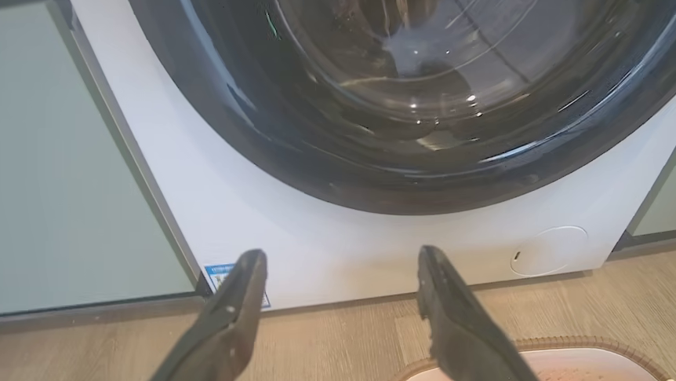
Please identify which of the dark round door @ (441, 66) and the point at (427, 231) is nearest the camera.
The dark round door @ (441, 66)

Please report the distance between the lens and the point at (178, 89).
34.1 cm

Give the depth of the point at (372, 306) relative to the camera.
60.4 cm

